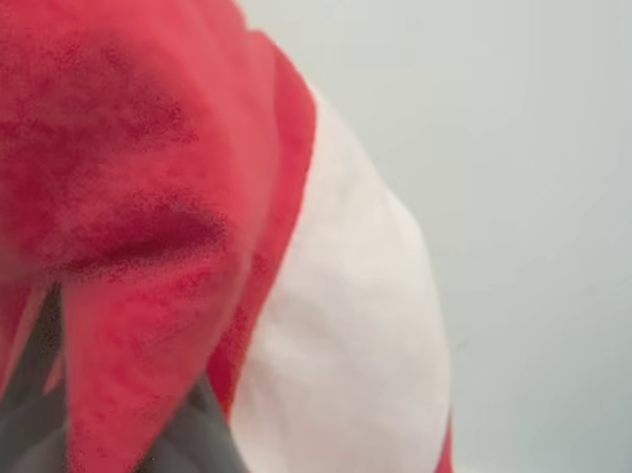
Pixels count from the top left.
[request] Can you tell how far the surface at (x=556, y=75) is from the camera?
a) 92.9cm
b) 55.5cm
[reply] b
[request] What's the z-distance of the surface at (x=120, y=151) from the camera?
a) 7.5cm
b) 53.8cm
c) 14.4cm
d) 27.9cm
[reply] a
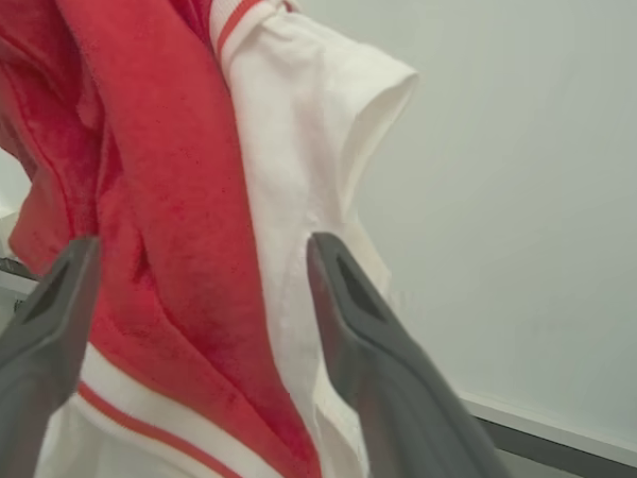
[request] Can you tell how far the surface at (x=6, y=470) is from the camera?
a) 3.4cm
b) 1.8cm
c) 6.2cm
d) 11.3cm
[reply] c
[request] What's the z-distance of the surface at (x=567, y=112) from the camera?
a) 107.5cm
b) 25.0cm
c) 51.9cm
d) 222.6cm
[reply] c
